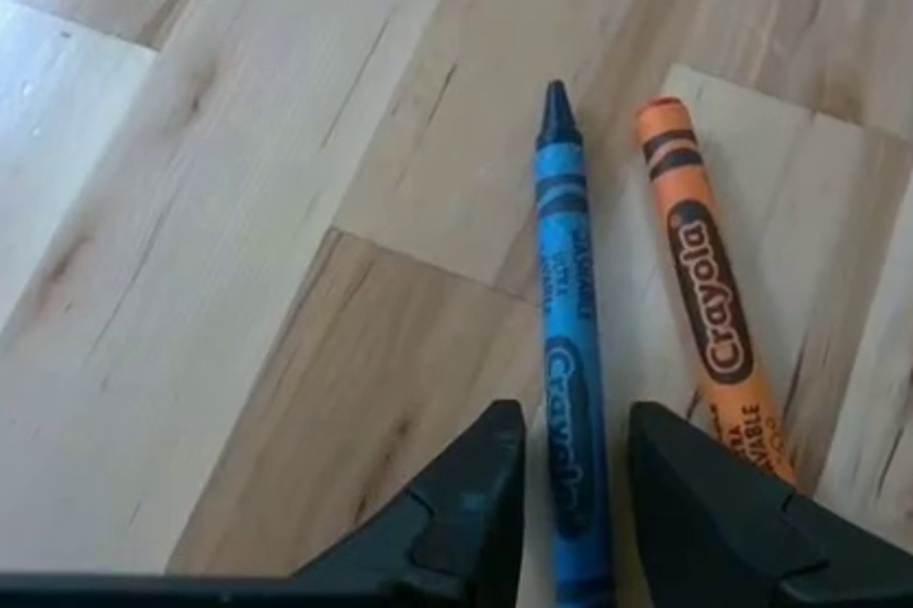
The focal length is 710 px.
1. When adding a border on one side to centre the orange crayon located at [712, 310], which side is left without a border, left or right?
left
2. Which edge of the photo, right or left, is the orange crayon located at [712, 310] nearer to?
right
